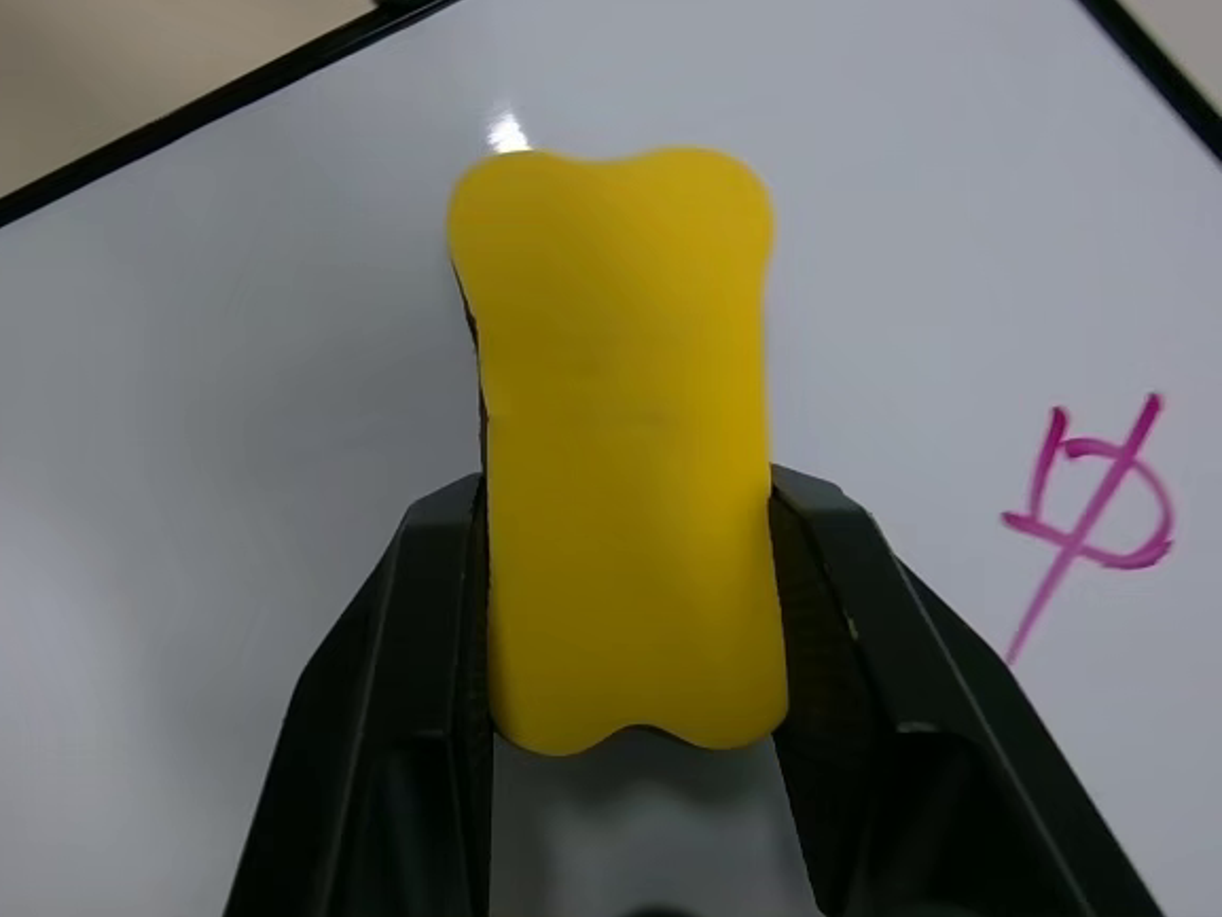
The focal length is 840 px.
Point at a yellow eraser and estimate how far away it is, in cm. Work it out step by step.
Location: (619, 450)
Endpoints: (608, 161), (625, 726)
Size in the image = sqrt((625 - 608)**2 + (726 - 161)**2) = 565 px
Actual size ~ 6.3 cm
Distance from the camera = focal length * actual size / size in the image = 840 * 6.3 / 565 = 9.4 cm
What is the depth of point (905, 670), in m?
0.066
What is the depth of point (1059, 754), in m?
0.062
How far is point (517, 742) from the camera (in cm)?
8.1
